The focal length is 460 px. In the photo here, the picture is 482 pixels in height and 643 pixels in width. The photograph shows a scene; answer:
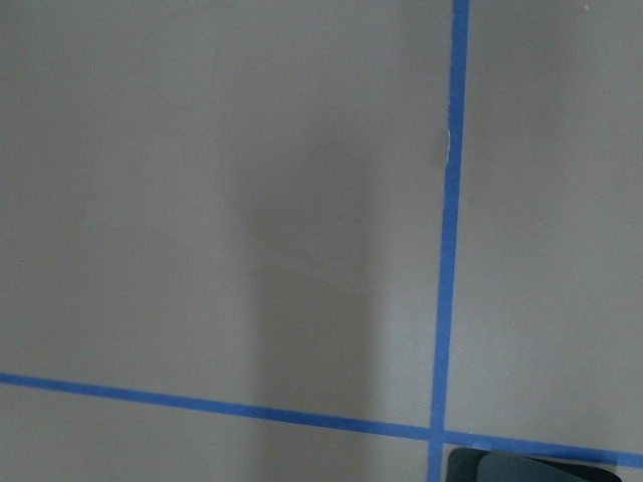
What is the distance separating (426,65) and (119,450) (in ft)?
1.300

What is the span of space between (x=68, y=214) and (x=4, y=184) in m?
0.067

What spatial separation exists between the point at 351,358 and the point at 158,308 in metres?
0.160

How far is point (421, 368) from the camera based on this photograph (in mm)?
333

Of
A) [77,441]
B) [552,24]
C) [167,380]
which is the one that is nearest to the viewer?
[552,24]

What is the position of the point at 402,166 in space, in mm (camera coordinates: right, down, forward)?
(55, -50, 318)

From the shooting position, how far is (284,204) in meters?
0.340

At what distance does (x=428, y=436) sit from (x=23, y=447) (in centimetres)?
36.5

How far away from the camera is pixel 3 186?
0.392 metres

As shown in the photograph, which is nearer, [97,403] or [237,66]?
[237,66]

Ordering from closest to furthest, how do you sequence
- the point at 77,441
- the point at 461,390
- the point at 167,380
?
the point at 461,390 < the point at 167,380 < the point at 77,441

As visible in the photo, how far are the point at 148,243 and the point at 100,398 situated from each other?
0.479ft

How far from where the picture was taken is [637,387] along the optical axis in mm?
302

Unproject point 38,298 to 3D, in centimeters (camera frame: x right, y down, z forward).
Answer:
(-24.4, 5.1, 39.9)

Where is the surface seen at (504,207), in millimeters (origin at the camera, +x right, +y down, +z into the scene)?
(121, -21, 307)

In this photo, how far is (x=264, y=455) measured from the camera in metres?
0.369

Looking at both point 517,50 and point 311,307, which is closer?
point 517,50

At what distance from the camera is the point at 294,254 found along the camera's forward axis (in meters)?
0.343

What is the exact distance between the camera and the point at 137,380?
0.387 meters

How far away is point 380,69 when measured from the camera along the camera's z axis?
1.028 ft

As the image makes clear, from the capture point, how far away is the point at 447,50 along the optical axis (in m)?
0.302

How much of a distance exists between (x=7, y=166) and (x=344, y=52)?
296 mm

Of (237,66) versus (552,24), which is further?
(237,66)
